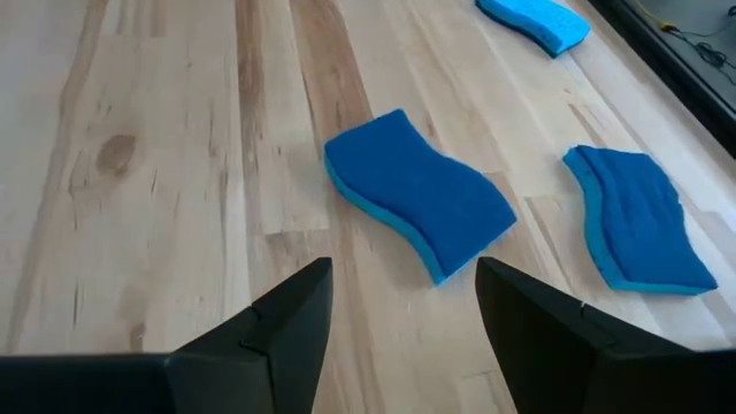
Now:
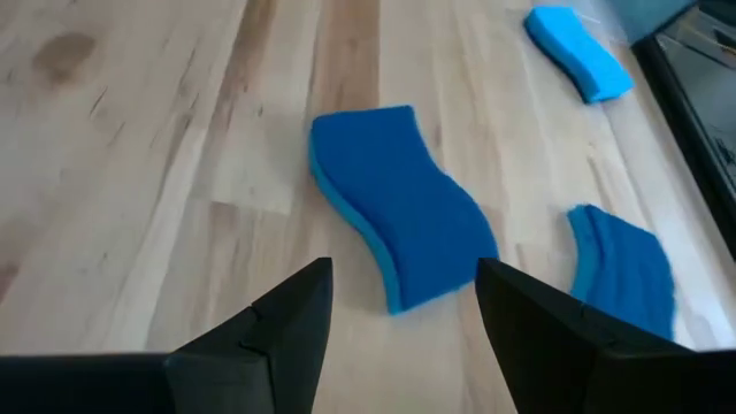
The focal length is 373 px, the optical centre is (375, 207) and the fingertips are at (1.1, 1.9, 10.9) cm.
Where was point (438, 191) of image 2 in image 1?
[445, 173]
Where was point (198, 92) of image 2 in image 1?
[225, 151]
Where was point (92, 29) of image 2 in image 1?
[129, 128]
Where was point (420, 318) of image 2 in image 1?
[461, 280]
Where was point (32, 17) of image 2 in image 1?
[83, 134]
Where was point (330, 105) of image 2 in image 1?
[333, 128]
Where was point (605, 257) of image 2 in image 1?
[606, 185]
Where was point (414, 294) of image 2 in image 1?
[451, 263]
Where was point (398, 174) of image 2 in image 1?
[408, 168]
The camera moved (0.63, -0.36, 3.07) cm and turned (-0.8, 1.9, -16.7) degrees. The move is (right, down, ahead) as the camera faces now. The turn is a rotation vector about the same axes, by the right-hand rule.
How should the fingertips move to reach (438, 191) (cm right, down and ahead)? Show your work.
Match in image 1: (445, 173)
Lens distortion: small
Without the rotation = (445, 173) rotated by (0.8, -1.9, 16.7) degrees = (440, 188)
Parallax in y = 188 - 191 = -3 px, too small to triangulate
Depth by eye: about 19.2 cm
Right of the camera = (x - centre x) * depth / focal length = (438 - 375) * 19.2 / 373 = 3.2 cm
Down from the camera = (y - centre y) * depth / focal length = (191 - 207) * 19.2 / 373 = -0.8 cm
Offset = (right, down, depth) - fingertips = (3.2, -0.8, 19.2) - (1.1, 1.9, 10.9) = (2.1, -2.7, 8.3) cm
Would closing now pinch that exact spot? no
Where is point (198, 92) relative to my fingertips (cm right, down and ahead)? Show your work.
Match in image 1: (225, 151)
Lens distortion: small
Without the rotation = (225, 151) rotated by (0.8, -1.9, 16.7) degrees = (234, 102)
Parallax in x = 234 - 198 = 36 px
Pixels from centre = 234 - 375 = -141 px
Depth = (focal length * move right - pixels from centre * move ahead) / parallax = (373 * 0.63 - (-141) * 3.07) / 36 = (234.99 - (-432.87)) / 36 = 667.86 / 36 = 18.6 cm
Right of the camera = (x - centre x) * depth / focal length = (198 - 375) * 18.6 / 373 = -8.8 cm
Down from the camera = (y - centre y) * depth / focal length = (92 - 207) * 18.6 / 373 = -5.7 cm
Offset = (right, down, depth) - fingertips = (-8.8, -5.7, 18.6) - (1.1, 1.9, 10.9) = (-9.9, -7.6, 7.7) cm
Would closing now pinch that exact spot? no
